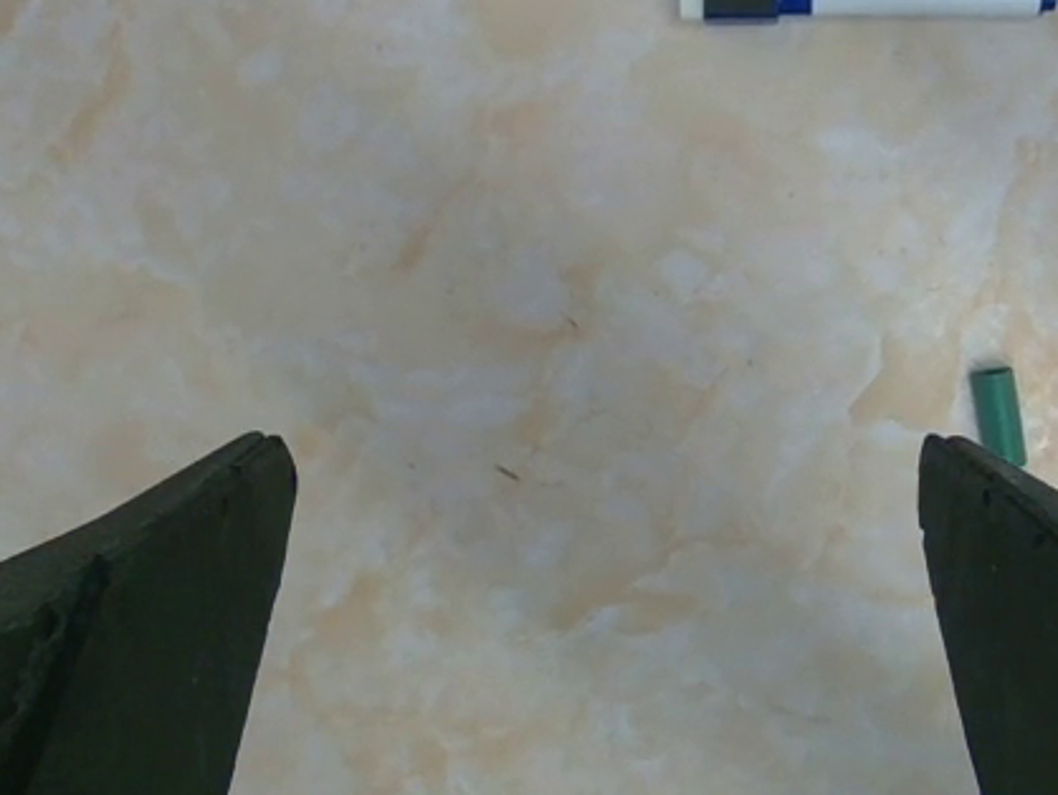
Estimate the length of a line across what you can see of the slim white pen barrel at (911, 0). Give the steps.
Real size ≈ 6.6 cm
Endpoints: (813, 0), (1041, 0)
Apparent size = 1041 - 813 = 228 px
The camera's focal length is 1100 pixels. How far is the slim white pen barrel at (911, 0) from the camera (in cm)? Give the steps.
Depth = focal length * real size / apparent size = 1100 * 6.6 / 228 = 31.8 cm
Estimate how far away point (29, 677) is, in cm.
8.1
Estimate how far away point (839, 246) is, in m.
0.34
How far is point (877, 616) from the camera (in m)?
0.35
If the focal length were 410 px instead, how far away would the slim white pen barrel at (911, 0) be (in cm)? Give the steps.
Depth = focal length * real size / apparent size = 410 * 6.6 / 228 = 11.9 cm
